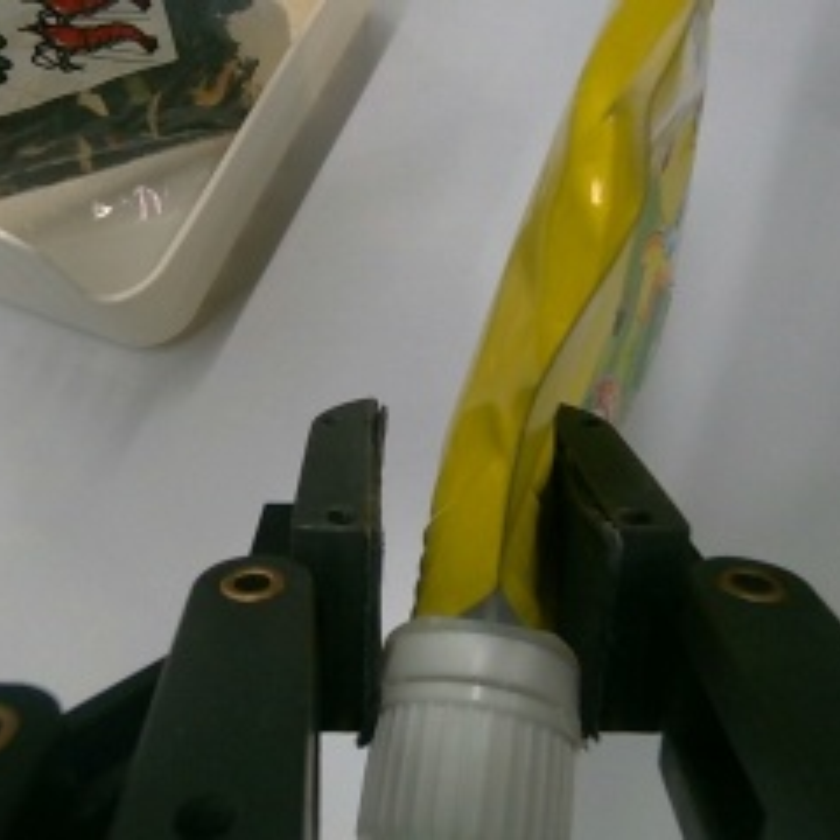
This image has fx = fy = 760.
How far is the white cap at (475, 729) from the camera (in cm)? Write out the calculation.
True span ≈ 2.0 cm
Edge pixels: (379, 729), (579, 729)
Span in pixels = 579 − 379 = 200 px
Distance from the camera = focal length × true span / span in pixels = 760 × 2.0 / 200 = 7.6 cm
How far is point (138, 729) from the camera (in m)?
0.068
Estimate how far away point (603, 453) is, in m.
0.093
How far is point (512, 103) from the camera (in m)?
0.340
